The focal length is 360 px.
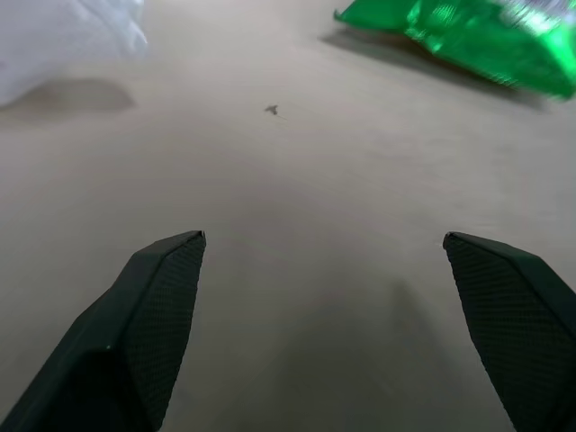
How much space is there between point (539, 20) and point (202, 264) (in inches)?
8.66

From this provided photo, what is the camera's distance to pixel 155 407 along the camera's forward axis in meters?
0.07

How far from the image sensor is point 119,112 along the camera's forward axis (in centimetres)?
16.1

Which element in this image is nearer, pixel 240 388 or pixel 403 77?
pixel 240 388

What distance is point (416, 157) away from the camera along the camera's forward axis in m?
0.16

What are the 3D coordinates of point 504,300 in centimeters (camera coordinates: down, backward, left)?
(1.7, -7.5, -4.6)

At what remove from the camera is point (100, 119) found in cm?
15.6

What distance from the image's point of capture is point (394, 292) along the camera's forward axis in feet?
0.35

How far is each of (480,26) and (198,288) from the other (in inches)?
8.41

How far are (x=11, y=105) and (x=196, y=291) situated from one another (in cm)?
14.1

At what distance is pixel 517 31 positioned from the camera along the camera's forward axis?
7.60 inches

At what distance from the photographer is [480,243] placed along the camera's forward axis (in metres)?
0.09

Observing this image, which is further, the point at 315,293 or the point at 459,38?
the point at 459,38

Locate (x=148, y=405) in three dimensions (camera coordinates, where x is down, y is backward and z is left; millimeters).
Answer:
(33, -62, 25)

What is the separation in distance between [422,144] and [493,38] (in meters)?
0.10

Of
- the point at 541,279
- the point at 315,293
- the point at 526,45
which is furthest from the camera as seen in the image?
the point at 526,45

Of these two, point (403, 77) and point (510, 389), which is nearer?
point (510, 389)

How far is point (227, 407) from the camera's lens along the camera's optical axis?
77 millimetres

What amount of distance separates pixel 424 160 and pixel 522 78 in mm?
101

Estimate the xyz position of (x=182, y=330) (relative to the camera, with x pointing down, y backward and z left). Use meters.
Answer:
(0.025, -0.078, 0.024)

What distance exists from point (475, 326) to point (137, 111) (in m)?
0.16

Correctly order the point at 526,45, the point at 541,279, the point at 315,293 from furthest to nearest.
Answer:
1. the point at 526,45
2. the point at 315,293
3. the point at 541,279

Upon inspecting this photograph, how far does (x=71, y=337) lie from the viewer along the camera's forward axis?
58 mm
